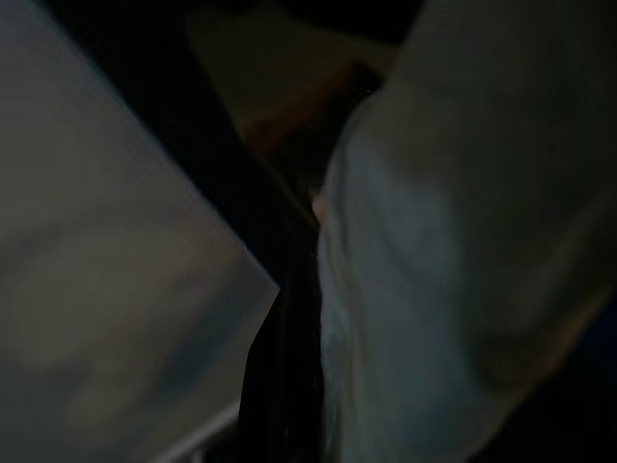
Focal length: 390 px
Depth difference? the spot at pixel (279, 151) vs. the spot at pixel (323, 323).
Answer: About 834 millimeters.
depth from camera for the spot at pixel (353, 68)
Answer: About 870 millimeters.
